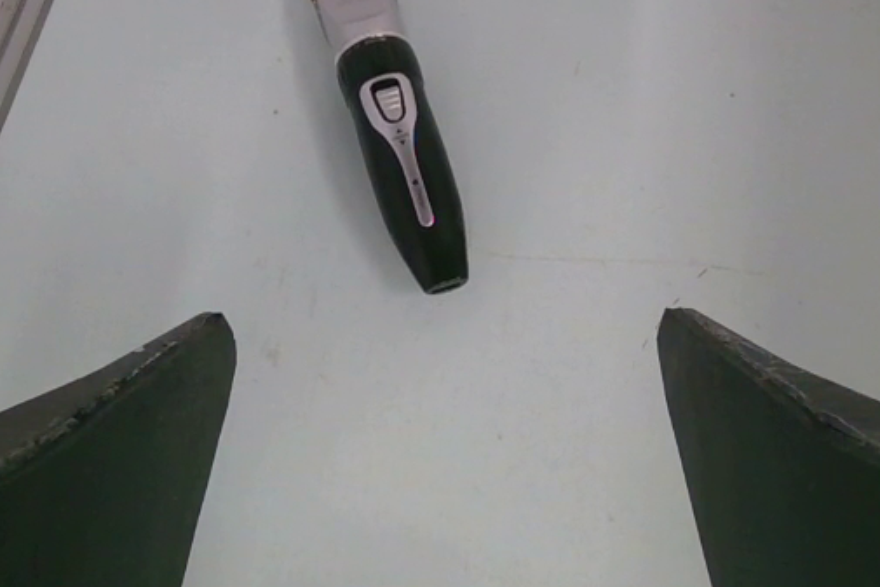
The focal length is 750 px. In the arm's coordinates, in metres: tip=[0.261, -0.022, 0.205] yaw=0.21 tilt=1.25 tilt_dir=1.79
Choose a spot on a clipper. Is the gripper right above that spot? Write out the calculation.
Clipper: at (356, 2)
Spot straight below the gripper: (459, 447)
Error right in the image ≈ -0.051 m
Error up in the image ≈ 0.214 m
Image right, in the arm's axes = (cos(yaw), sin(yaw)) = (cos(0.21), sin(0.21)) = (0.978, 0.208)
Image up, in the arm's axes = (-sin(yaw), cos(yaw)) = (-0.208, 0.978)
Move = error right * image right + error up * image up = -0.051 * (0.978, 0.208) + 0.214 * (-0.208, 0.978) = (-0.094, 0.199) m
Goal = tip + move = (0.261, -0.022) + (-0.094, 0.199) = (0.167, 0.177) m
Distance to move = sqrt((-0.094)^2 + 0.199^2) = 0.220 m
Lined up (within 0.02 m)? 0.220 >= 0.02, so no
